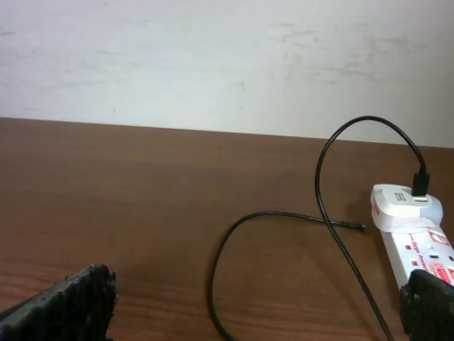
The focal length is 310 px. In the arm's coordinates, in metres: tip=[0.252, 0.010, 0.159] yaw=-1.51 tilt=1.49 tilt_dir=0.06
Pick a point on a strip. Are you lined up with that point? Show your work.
Strip: pixel (430, 256)
Going straight down, the gripper lands: below the picture
Offset right in the picture ≈ 0.173 m
Offset up in the picture ≈ 0.164 m
Picture right, in the arm's axes = (cos(yaw), sin(yaw)) = (cos(-1.51), sin(-1.51)) = (0.061, -0.998)
Picture up, in the arm's axes = (-sin(yaw), cos(yaw)) = (0.998, 0.061)
Move = offset right · picture right + offset up · picture up = 0.173 · (0.061, -0.998) + 0.164 · (0.998, 0.061) = (0.174, -0.163) m
New position = tip + move = (0.252, 0.010) + (0.174, -0.163) = (0.426, -0.153) m
Length of the move = √(0.174² + (-0.163)²) = 0.238 m
Lined up (within 0.02 m)? 0.238 ≥ 0.02, so no
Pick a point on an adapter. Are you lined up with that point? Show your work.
Adapter: pixel (406, 206)
Going straight down, the gripper lands: below the picture
Offset right in the picture ≈ 0.157 m
Offset up in the picture ≈ 0.205 m
Picture right, in the arm's axes = (cos(yaw), sin(yaw)) = (cos(-1.51), sin(-1.51)) = (0.061, -0.998)
Picture up, in the arm's axes = (-sin(yaw), cos(yaw)) = (0.998, 0.061)
Move = offset right · picture right + offset up · picture up = 0.157 · (0.061, -0.998) + 0.205 · (0.998, 0.061) = (0.214, -0.144) m
New position = tip + move = (0.252, 0.010) + (0.214, -0.144) = (0.466, -0.134) m
Length of the move = √(0.214² + (-0.144)²) = 0.258 m
Lined up (within 0.02 m)? 0.258 ≥ 0.02, so no
